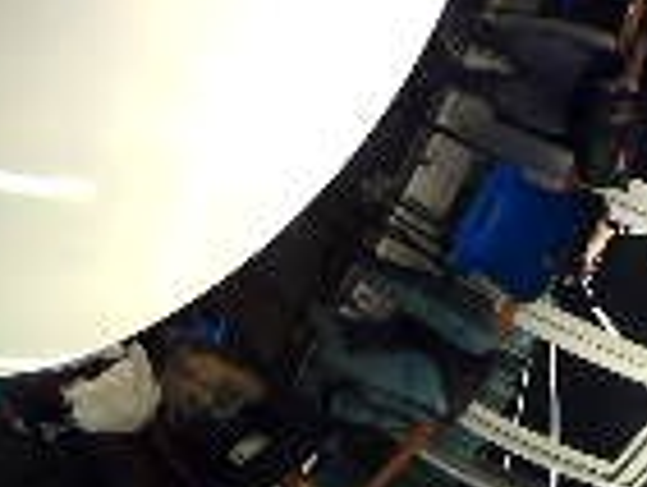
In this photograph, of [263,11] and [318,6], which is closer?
[263,11]

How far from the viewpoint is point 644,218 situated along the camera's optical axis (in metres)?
1.819

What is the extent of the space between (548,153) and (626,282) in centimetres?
187.4

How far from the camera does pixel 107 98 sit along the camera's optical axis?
0.210 metres

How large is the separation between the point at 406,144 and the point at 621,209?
1.622 meters

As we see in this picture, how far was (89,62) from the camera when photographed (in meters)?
0.185

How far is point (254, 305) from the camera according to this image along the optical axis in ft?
6.150

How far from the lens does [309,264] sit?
6.651ft

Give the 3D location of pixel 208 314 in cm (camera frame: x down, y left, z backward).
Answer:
(26.6, 39.6, -127.7)

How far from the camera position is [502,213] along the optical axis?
126.7cm

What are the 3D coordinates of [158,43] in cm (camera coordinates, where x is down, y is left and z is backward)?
(-12.3, 12.2, -20.5)

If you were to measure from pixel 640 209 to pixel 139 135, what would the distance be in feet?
9.048

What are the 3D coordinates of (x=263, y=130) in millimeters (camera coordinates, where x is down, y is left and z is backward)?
(-101, 59, -319)

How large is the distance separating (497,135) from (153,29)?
2.546 m

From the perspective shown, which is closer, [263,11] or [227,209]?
[263,11]

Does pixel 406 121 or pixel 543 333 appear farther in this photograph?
pixel 543 333

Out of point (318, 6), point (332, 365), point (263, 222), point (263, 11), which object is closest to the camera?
point (263, 11)

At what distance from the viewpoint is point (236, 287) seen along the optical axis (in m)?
1.673

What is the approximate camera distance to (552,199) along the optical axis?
1152 mm

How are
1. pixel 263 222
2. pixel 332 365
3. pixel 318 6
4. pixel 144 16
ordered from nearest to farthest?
pixel 144 16, pixel 318 6, pixel 263 222, pixel 332 365

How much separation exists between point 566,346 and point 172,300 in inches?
105.08

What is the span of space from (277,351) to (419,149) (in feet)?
5.256

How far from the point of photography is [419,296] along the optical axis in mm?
1369
